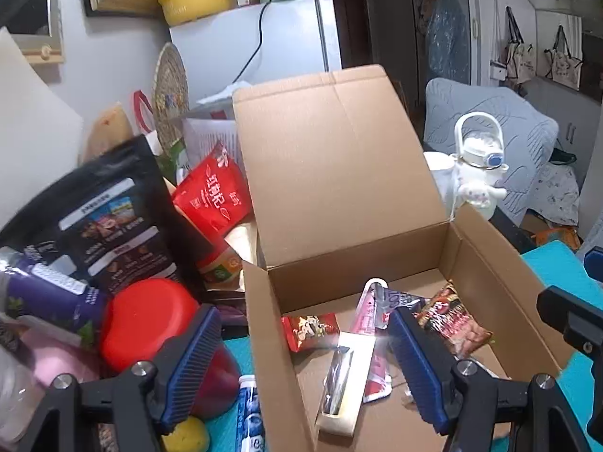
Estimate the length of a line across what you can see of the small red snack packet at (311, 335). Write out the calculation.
True size ≈ 3.7 cm
Endpoints: (308, 315), (313, 348)
Size in pixels = √((313 − 308)² + (348 − 315)²) = 33 px
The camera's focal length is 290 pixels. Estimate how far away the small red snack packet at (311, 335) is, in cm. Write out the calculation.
Distance from the camera = focal length × true size / size in pixels = 290 × 3.7 / 33 = 32.5 cm
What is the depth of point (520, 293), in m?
0.23
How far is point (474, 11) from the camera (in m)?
1.16
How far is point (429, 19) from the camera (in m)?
1.57
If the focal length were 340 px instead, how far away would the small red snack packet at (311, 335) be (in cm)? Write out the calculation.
Distance from the camera = focal length × true size / size in pixels = 340 × 3.7 / 33 = 38.1 cm
